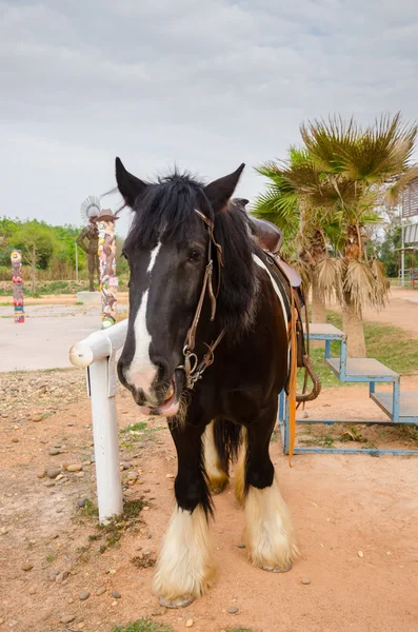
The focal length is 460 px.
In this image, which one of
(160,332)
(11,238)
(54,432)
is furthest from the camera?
(11,238)

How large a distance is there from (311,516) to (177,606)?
1.17 m

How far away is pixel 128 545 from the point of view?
2688mm

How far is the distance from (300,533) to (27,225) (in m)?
39.0

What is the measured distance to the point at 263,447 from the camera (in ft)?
8.45

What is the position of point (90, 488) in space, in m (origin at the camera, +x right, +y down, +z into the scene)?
(-0.88, 1.27, 3.42)

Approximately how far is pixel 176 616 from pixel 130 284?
1.59 meters

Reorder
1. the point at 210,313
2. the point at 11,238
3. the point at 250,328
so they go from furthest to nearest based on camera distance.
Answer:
the point at 11,238 → the point at 250,328 → the point at 210,313

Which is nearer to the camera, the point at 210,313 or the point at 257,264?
the point at 210,313

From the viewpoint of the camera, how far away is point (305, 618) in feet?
6.92

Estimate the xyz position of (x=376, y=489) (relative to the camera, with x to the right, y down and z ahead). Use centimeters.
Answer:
(124, 128, 341)

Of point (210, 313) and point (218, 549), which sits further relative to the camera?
point (218, 549)

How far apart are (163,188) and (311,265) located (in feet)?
22.7

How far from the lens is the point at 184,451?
2424 millimetres

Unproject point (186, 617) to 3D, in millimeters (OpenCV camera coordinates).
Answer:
(-103, 1410, 2160)

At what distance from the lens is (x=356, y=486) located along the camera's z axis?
3459 millimetres

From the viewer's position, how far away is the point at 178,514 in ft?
8.27

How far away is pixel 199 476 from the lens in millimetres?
2516

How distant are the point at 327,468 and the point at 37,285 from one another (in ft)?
116

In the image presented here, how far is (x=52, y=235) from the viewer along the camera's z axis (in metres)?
40.9

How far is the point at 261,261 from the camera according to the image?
8.75 ft

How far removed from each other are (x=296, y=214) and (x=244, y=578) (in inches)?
285
